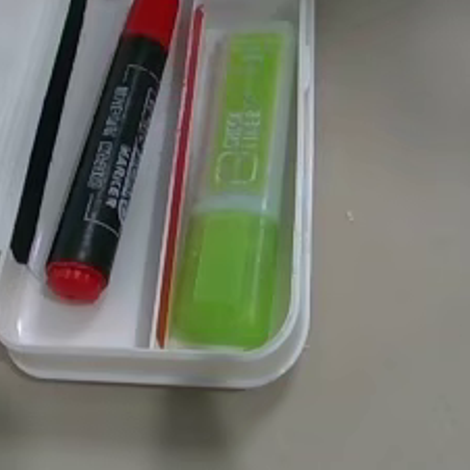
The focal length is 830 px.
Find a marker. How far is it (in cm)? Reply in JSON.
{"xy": [88, 233], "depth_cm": 22.8}
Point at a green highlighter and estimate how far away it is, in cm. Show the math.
Location: (231, 244)
Endpoints: (198, 179), (281, 189)
Apparent size = sqrt((281 - 198)^2 + (189 - 179)^2) = 84 px
Physical size ≈ 2.3 cm
Depth = focal length * physical size / apparent size = 830 * 2.3 / 84 = 22.7 cm
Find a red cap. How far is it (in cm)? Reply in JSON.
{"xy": [152, 15], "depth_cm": 27.3}
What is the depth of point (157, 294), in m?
0.225
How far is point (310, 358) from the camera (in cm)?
22.2
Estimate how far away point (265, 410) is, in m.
0.218
